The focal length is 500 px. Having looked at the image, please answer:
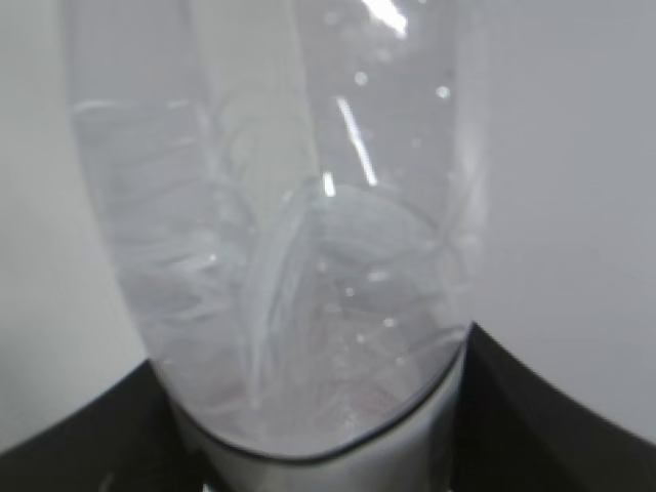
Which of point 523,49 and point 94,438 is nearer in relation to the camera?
point 94,438

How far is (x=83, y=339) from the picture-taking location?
266 mm

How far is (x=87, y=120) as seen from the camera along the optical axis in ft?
0.878

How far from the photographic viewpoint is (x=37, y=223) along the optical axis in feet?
0.780

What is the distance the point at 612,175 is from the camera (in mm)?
261

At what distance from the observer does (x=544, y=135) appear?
0.269 metres

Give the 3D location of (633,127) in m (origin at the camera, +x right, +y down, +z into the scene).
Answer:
(0.156, -0.051, 0.261)

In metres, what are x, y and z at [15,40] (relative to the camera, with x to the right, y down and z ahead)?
(-0.144, -0.086, 0.232)

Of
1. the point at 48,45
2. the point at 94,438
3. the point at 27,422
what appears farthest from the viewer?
the point at 48,45

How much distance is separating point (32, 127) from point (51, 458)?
216 mm

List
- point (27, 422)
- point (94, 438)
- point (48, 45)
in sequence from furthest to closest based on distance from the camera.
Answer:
point (48, 45)
point (27, 422)
point (94, 438)

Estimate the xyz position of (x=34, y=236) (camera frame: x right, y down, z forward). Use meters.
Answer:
(-0.137, 0.004, 0.235)

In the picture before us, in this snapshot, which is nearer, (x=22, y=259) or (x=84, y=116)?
(x=22, y=259)

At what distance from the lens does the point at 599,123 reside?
26.4cm

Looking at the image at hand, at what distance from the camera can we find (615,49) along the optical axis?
26.6 cm

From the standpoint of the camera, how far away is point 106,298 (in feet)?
0.943

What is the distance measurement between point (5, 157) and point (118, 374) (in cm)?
13.9

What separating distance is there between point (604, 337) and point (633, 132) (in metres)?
0.106

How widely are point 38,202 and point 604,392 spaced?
0.952 feet

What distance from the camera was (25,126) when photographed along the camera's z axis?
234mm

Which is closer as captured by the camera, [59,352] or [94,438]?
[94,438]

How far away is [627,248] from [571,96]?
0.084 metres

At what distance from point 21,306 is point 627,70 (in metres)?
0.317
